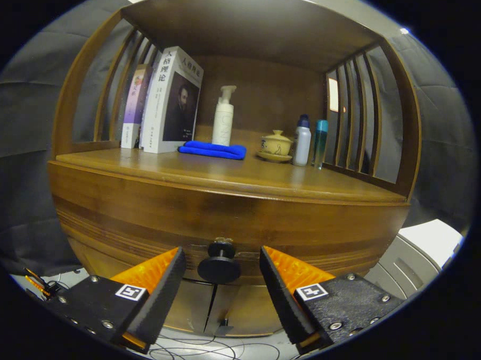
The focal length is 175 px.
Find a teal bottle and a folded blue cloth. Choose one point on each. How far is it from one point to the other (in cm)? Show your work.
Teal bottle: at (321, 142), depth: about 38.7 cm
Folded blue cloth: at (212, 149), depth: about 35.5 cm
Gap across the image: about 27.5 cm
Depth gap = 38.7 - 35.5 = 3.2 cm
Distance = sqrt(gap across the image^2 + depth gap^2) = sqrt(27.5^2 + 3.2^2) = 27.7 cm
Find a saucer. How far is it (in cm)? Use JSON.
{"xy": [275, 158], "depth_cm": 37.2}
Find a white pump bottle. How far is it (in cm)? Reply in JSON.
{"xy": [224, 116], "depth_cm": 38.6}
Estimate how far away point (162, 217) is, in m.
0.163
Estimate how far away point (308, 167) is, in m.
0.383
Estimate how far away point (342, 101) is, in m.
0.336
